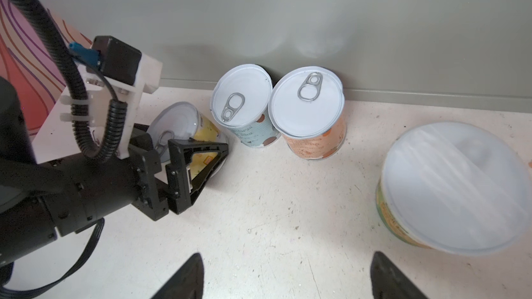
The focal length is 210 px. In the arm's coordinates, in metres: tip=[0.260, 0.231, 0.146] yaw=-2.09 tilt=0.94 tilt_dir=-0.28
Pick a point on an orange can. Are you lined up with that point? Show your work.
Orange can: at (308, 107)
Where the gripper would land if lowered vertically: (324, 254)
Gap right in the image ~ 0.004 m
Gap up in the image ~ 0.121 m
Image right, in the arm's axes = (cos(yaw), sin(yaw)) = (cos(-2.09), sin(-2.09)) = (-0.496, -0.868)
Image up, in the arm's axes = (-sin(yaw), cos(yaw)) = (0.868, -0.496)
Move = gap right * image right + gap up * image up = 0.004 * (-0.496, -0.868) + 0.121 * (0.868, -0.496) = (0.103, -0.063) m
Target = tip + move = (0.260, 0.231) + (0.103, -0.063) = (0.363, 0.168) m
Distance to move = sqrt(0.103**2 + (-0.063)**2) = 0.121 m
Lined up (within 0.02 m)? 0.121 >= 0.02, so no
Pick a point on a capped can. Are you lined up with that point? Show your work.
Capped can: at (454, 190)
Where the gripper would land if lowered vertically: (324, 254)
Gap right in the image ~ 0.091 m
Gap up in the image ~ 0.035 m
Image right, in the arm's axes = (cos(yaw), sin(yaw)) = (cos(-2.09), sin(-2.09)) = (-0.496, -0.868)
Image up, in the arm's axes = (-sin(yaw), cos(yaw)) = (0.868, -0.496)
Move = gap right * image right + gap up * image up = 0.091 * (-0.496, -0.868) + 0.035 * (0.868, -0.496) = (-0.015, -0.096) m
Target = tip + move = (0.260, 0.231) + (-0.015, -0.096) = (0.245, 0.135) m
Distance to move = sqrt((-0.015)**2 + (-0.096)**2) = 0.097 m
Lined up (within 0.02 m)? 0.097 >= 0.02, so no
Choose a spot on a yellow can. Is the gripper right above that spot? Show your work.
Yellow can: at (185, 119)
Where the gripper would land if lowered vertically: (324, 254)
Gap right in the image ~ -0.135 m
Gap up in the image ~ 0.131 m
Image right, in the arm's axes = (cos(yaw), sin(yaw)) = (cos(-2.09), sin(-2.09)) = (-0.496, -0.868)
Image up, in the arm's axes = (-sin(yaw), cos(yaw)) = (0.868, -0.496)
Move = gap right * image right + gap up * image up = -0.135 * (-0.496, -0.868) + 0.131 * (0.868, -0.496) = (0.181, 0.052) m
Target = tip + move = (0.260, 0.231) + (0.181, 0.052) = (0.441, 0.283) m
Distance to move = sqrt(0.181**2 + 0.052**2) = 0.188 m
Lined up (within 0.02 m)? 0.188 >= 0.02, so no
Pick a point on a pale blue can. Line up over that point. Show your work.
Pale blue can: at (242, 104)
Where the gripper would land if lowered vertically: (324, 254)
Gap right in the image ~ -0.067 m
Gap up in the image ~ 0.139 m
Image right, in the arm's axes = (cos(yaw), sin(yaw)) = (cos(-2.09), sin(-2.09)) = (-0.496, -0.868)
Image up, in the arm's axes = (-sin(yaw), cos(yaw)) = (0.868, -0.496)
Move = gap right * image right + gap up * image up = -0.067 * (-0.496, -0.868) + 0.139 * (0.868, -0.496) = (0.154, -0.011) m
Target = tip + move = (0.260, 0.231) + (0.154, -0.011) = (0.414, 0.220) m
Distance to move = sqrt(0.154**2 + (-0.011)**2) = 0.154 m
Lined up to begin with (within 0.02 m)? 0.154 >= 0.02, so no
